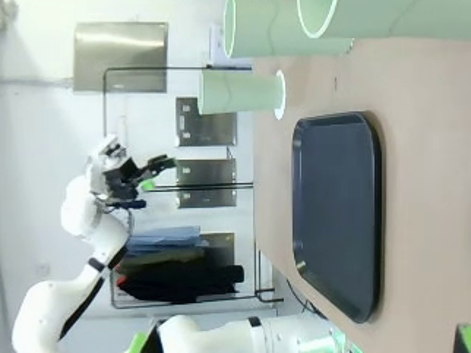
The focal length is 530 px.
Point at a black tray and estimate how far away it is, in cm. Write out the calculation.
Pixel: (335, 148)
Endpoints: (337, 114), (337, 306)
Span in pixels = 306 - 114 = 192 px
Physical span ~ 26.2 cm
Depth = focal length * physical span / span in pixels = 530 * 26.2 / 192 = 72.3 cm
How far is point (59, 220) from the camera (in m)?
4.17
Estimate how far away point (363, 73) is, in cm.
63.7
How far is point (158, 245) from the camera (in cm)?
428.3
